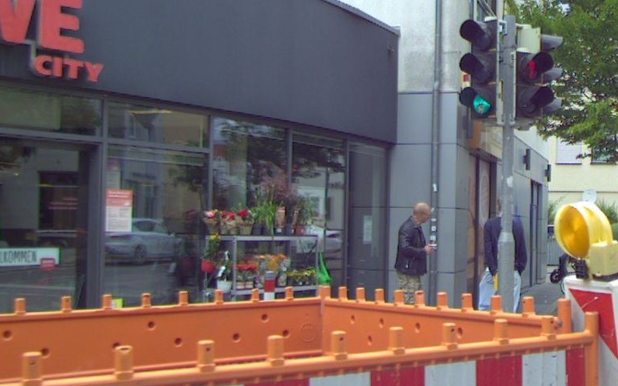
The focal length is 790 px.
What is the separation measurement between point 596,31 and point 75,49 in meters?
6.58

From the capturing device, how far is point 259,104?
386 inches

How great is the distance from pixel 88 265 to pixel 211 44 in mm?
2737

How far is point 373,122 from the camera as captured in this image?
11878 millimetres

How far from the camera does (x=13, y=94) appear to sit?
844 cm

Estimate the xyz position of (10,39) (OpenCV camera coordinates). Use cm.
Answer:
(-267, -135, 781)

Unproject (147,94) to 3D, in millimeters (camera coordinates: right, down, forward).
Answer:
(-1663, -1005, 8791)

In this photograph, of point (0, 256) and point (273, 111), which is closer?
point (0, 256)

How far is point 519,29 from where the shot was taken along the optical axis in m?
7.31

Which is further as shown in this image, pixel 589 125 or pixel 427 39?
pixel 427 39

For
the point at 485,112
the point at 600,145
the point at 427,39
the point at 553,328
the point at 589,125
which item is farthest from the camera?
the point at 427,39

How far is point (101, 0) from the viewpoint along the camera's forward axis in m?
8.34

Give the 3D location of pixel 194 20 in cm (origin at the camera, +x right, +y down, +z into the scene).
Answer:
(-122, -184, 913)

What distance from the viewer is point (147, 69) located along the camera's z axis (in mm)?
8784

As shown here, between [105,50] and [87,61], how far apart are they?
37 centimetres

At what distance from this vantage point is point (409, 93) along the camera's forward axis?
488 inches

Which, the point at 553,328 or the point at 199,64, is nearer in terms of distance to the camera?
the point at 199,64

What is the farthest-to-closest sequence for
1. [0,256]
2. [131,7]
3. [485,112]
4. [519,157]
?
[519,157] → [131,7] → [0,256] → [485,112]

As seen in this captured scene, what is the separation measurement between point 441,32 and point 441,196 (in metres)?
2.50

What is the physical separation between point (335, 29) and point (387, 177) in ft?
8.33

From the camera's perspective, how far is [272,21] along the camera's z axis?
9.97 m

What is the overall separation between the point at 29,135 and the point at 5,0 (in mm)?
1237

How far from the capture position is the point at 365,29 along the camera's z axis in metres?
11.7
